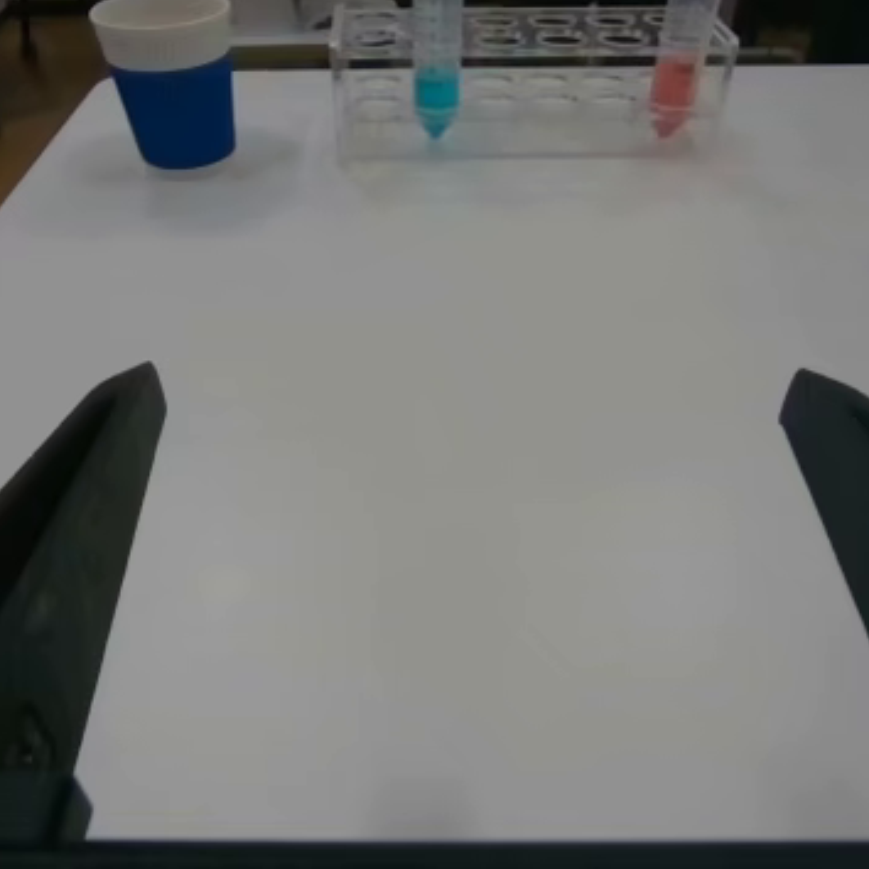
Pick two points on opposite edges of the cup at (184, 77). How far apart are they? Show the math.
Real span ≈ 6.2 cm
Edges: (116, 81), (229, 76)
Span in pixels = sqrt((229 - 116)^2 + (81 - 76)^2) = 113 px
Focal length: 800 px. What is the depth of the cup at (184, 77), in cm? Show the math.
Distance from the camera = focal length * real span / span in pixels = 800 * 6.2 / 113 = 43.9 cm
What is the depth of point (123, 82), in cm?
44.4
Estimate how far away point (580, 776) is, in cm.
22.5
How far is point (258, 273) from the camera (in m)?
0.409
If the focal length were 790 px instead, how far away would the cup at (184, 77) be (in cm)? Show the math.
Distance from the camera = focal length * real span / span in pixels = 790 * 6.2 / 113 = 43.3 cm
